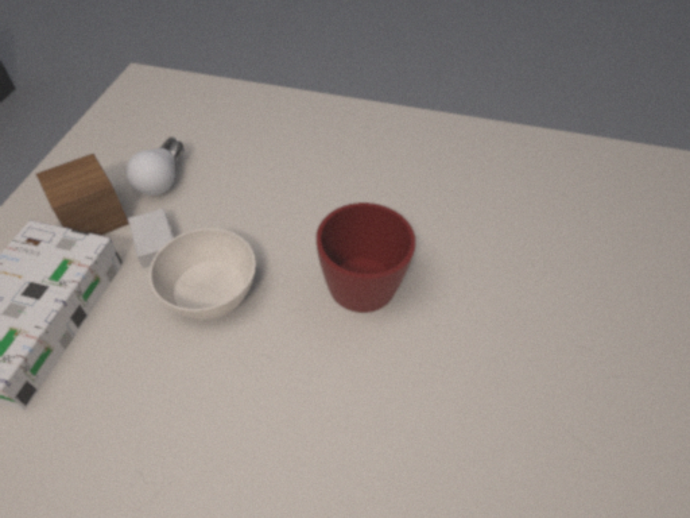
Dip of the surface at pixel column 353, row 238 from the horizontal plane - 80°
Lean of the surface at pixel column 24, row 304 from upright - 90°
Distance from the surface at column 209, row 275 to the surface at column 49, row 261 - 10 cm
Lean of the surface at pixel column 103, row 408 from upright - 90°
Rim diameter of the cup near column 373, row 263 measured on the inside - 6 cm
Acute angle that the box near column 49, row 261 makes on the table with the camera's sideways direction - 75°
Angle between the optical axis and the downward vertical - 39°
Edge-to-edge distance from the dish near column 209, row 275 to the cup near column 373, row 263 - 4 cm
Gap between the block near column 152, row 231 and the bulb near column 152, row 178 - 2 cm
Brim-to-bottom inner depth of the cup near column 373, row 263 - 5 cm
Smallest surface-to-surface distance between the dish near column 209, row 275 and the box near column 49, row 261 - 4 cm
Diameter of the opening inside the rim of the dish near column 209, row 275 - 7 cm
